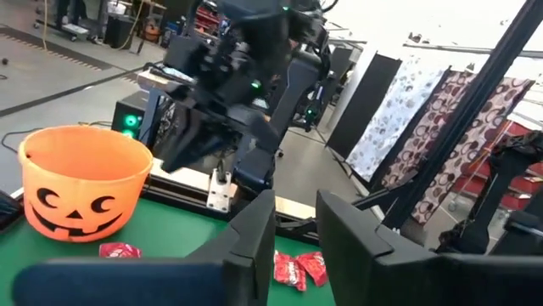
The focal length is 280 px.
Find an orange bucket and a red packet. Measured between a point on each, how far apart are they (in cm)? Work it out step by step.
Orange bucket: at (87, 165), depth ≈ 50.0 cm
Red packet: at (115, 250), depth ≈ 40.9 cm
Gap in the image plane ≈ 16.2 cm
Depth gap = 50.0 - 40.9 = 9.1 cm
Straight-line distance = √(gap in the image plane² + depth gap²) = √(16.2² + 9.1²) = 18.6 cm
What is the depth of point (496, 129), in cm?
211.2
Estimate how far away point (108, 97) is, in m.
3.217
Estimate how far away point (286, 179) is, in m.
3.014
